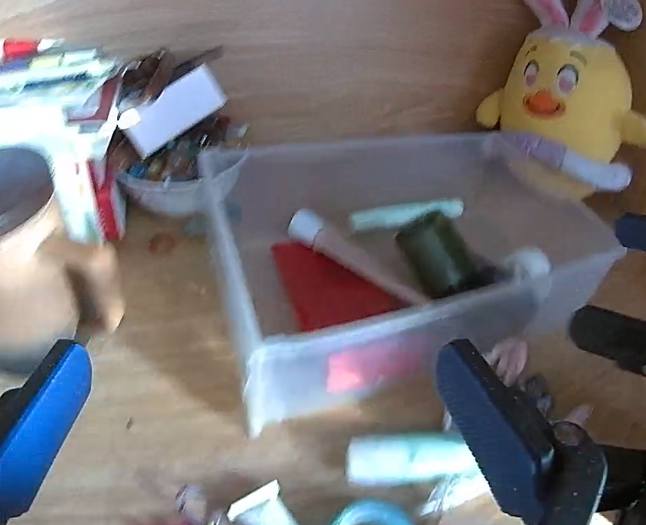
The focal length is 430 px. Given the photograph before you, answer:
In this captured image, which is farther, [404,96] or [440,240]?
[404,96]

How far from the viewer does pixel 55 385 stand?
0.080m

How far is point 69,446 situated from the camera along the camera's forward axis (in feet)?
0.601

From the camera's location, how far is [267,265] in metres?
0.303

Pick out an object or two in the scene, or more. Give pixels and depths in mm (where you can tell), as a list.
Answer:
- white cap (306,225): 306 mm
- dark green bottle (438,254): 272 mm
- brown mug (8,261): 153 mm
- wooden desk (168,372): 230 mm
- pale green tube (404,214)
- clear plastic bin (404,351)

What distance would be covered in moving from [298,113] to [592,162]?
0.937ft

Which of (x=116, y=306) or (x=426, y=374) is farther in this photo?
(x=426, y=374)

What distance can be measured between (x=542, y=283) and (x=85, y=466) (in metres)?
0.260

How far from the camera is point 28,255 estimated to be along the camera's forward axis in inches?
6.32

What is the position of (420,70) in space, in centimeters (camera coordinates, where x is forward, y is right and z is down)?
(40.2, 10.7, -19.5)

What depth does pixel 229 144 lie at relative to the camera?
31.2cm

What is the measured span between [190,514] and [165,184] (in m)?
0.213

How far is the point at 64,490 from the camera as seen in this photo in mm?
164

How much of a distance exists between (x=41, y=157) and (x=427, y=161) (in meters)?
0.277

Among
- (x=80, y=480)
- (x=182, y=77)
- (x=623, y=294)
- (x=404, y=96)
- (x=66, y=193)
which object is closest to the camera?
(x=80, y=480)

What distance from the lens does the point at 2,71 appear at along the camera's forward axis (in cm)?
20.6

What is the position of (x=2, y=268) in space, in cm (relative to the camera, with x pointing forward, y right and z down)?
(15.2, -14.2, 0.6)

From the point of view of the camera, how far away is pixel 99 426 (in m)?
0.196
